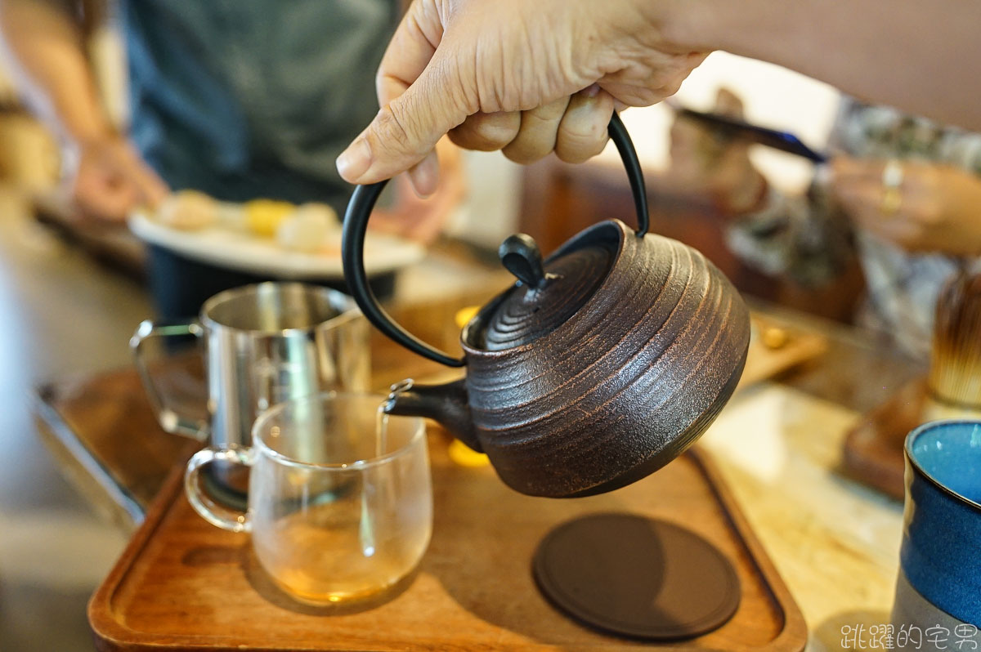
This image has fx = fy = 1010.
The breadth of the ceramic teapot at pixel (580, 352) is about 14.7 centimetres.
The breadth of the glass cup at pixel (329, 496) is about 11.3 centimetres.
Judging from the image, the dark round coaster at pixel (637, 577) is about 9.9 centimetres long.
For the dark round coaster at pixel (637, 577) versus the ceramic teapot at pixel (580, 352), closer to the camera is the ceramic teapot.
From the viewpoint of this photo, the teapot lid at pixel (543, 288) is 42.0 centimetres away.
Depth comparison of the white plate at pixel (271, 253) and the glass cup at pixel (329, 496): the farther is the white plate.
